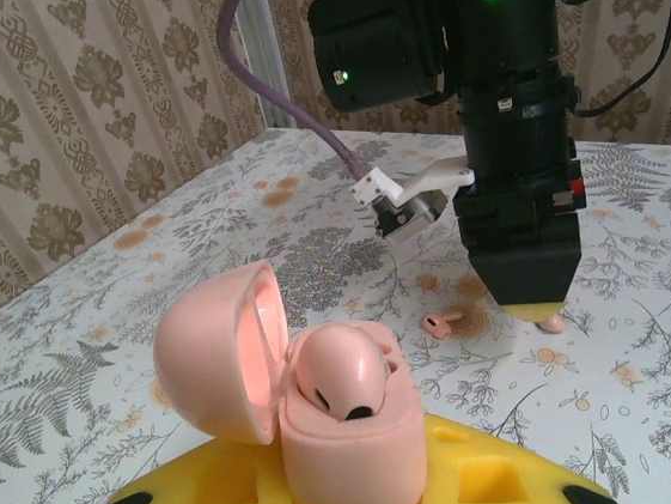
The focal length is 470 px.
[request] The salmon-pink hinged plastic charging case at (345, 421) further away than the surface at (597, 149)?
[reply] No.
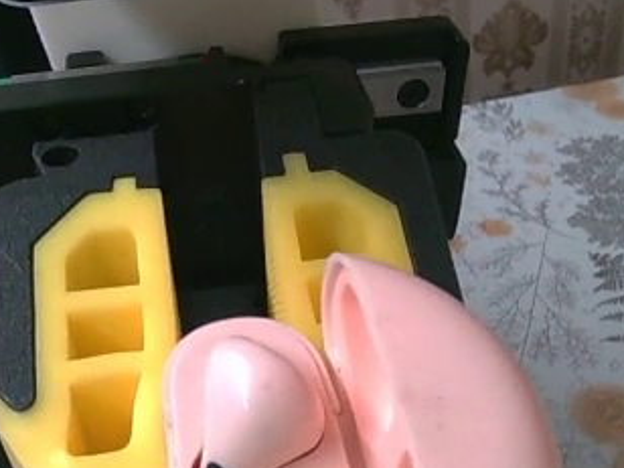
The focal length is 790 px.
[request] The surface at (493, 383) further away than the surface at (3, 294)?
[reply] No.
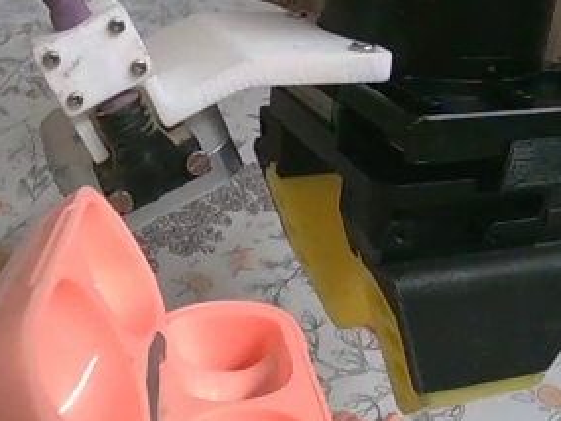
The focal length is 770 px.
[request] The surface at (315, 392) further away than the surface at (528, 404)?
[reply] No.
